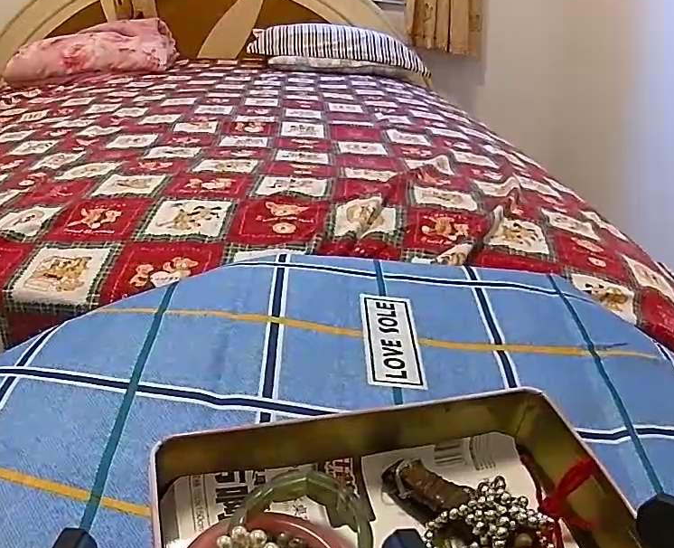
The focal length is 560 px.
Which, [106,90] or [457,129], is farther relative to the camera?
[106,90]

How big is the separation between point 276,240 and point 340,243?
0.06 m

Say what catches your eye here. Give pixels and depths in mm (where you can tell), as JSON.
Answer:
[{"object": "red patterned cover", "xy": [195, 194], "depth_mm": 592}, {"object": "red cord", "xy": [568, 478]}, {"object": "green bangle", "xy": [300, 486]}, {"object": "brown-strapped watch", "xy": [420, 485], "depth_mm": 245}, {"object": "metal bead chain", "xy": [492, 507]}, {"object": "blue checked tablecloth", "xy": [14, 457], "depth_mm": 236}]

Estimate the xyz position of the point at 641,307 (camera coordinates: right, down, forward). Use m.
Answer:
(0.318, 0.017, 0.519)

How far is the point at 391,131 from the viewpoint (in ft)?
3.40

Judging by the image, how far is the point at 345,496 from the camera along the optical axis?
22.3cm

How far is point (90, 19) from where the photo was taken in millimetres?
1991

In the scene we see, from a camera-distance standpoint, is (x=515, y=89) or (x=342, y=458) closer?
(x=342, y=458)

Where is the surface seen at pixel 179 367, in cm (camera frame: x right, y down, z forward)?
(-9.3, 5.5, 31.7)

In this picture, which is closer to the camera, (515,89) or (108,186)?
(108,186)

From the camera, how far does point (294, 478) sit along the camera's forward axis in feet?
0.75

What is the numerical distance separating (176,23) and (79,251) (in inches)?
75.51

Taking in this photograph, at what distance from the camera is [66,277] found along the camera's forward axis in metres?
0.45

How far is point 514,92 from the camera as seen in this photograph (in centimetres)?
231.1

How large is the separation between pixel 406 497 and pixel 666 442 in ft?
0.62

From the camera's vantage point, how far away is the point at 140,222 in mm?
532

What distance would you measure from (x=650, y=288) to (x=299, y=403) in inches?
18.05

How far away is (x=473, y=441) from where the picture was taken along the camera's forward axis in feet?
0.94
